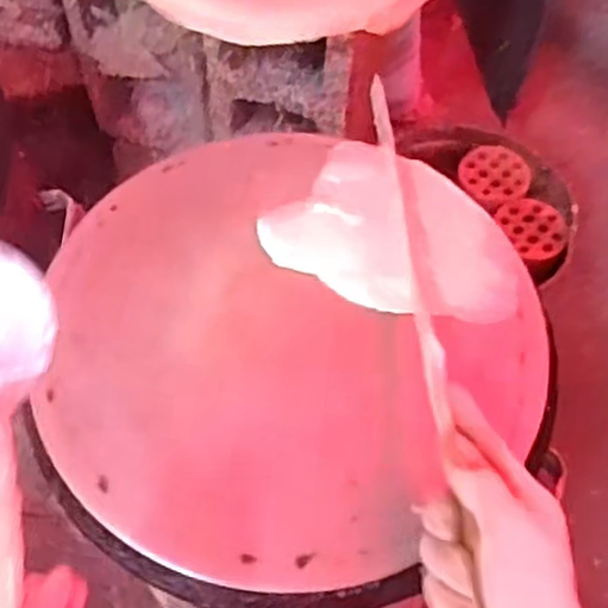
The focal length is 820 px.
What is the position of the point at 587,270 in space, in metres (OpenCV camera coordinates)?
(0.552, -0.067, 1.664)

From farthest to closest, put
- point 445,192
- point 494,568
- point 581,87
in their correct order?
point 581,87, point 445,192, point 494,568

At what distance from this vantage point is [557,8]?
180.7cm

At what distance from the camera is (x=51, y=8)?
3.610 feet

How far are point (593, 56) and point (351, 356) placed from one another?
1472 mm

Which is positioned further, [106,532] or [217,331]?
[217,331]

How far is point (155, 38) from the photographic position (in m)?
1.059

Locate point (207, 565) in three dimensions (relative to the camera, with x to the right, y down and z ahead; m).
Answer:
(-0.062, 0.165, 0.526)

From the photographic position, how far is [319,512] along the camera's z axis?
540 mm

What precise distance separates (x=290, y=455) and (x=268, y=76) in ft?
1.979

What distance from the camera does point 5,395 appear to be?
0.443m

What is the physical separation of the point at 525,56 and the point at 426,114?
48.0 centimetres

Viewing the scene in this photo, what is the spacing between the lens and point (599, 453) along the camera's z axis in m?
1.526

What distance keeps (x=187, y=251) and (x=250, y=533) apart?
22.3 centimetres

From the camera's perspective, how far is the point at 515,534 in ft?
1.490

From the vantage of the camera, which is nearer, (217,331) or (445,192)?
(217,331)

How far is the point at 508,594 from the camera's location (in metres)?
0.439

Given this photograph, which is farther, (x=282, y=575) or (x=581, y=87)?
(x=581, y=87)

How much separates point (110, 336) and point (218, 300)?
0.084 meters

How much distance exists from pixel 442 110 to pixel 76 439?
1427 millimetres

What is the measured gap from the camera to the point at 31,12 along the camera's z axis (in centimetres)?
111.3

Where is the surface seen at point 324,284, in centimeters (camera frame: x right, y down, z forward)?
(1.5, -1.4, 61.5)

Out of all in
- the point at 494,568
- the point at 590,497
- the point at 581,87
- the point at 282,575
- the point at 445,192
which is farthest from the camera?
the point at 581,87
